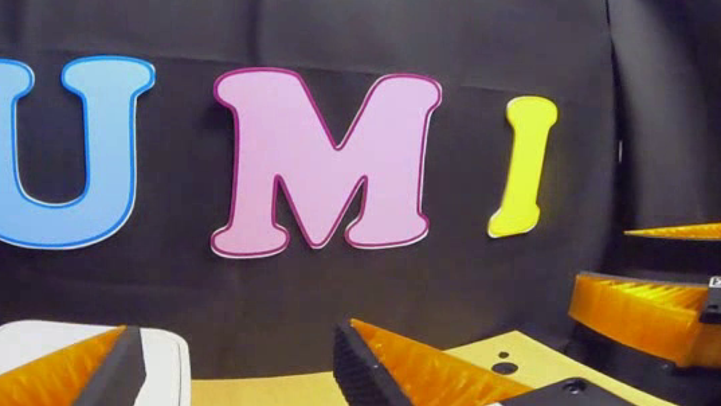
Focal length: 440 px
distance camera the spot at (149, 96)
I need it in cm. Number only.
49.9
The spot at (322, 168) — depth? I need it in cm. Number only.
62.4
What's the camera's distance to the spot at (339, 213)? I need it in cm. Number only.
65.9
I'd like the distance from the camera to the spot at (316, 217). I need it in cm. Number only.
64.6
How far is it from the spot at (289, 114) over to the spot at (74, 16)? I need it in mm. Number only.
343
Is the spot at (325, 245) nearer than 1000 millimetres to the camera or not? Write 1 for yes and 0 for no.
1
